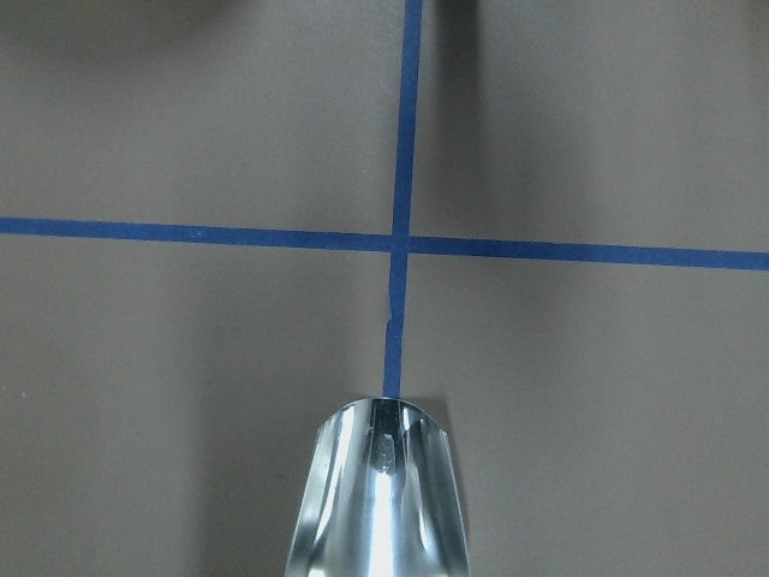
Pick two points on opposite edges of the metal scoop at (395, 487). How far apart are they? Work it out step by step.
Real span ≈ 8.3 cm
Edges: (305, 487), (455, 487)
Span in pixels = 455 - 305 = 150 px
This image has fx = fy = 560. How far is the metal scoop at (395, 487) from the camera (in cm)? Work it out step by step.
Depth = focal length * real span / span in pixels = 560 * 8.3 / 150 = 31.0 cm
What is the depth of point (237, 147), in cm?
33.1
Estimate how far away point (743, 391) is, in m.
0.317
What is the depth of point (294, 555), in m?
0.300
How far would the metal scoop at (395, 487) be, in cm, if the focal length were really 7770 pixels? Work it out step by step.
Depth = focal length * real span / span in pixels = 7770 * 8.3 / 150 = 429.9 cm
